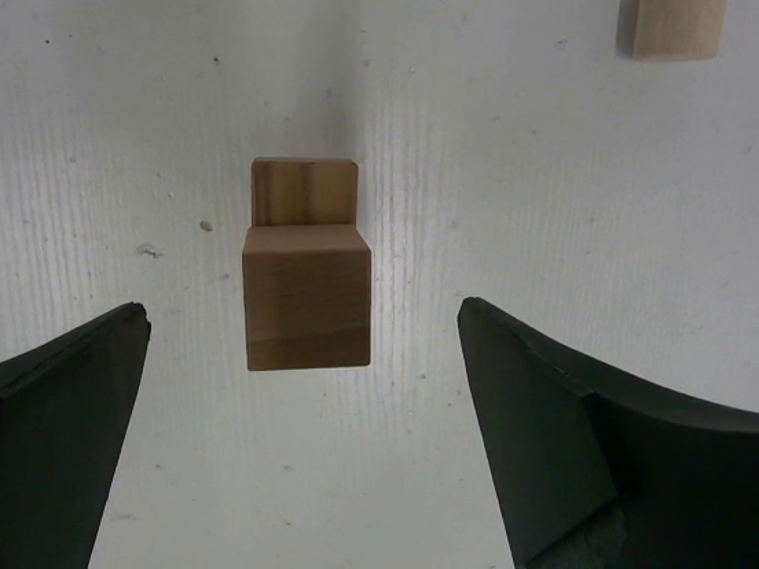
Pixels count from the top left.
The tan wooden block at (681, 15) is how far from the camera? Round it. 21 cm
Horizontal alignment with the tan wooden block at (681, 15) requires moving which way, left or right? right
